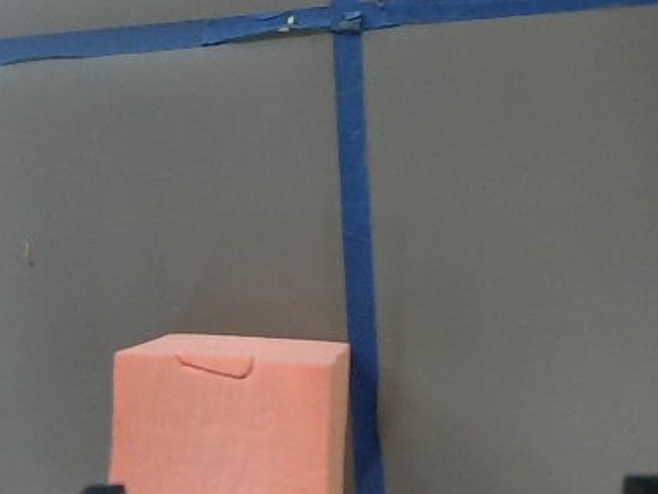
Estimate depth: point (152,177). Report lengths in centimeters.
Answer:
27.7 cm.
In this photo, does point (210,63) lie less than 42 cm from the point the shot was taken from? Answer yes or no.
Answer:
Yes.
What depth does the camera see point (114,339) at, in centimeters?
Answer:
27.8 cm.
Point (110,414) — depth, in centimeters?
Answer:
27.9 cm.
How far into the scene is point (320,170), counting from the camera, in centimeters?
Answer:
27.3 cm.
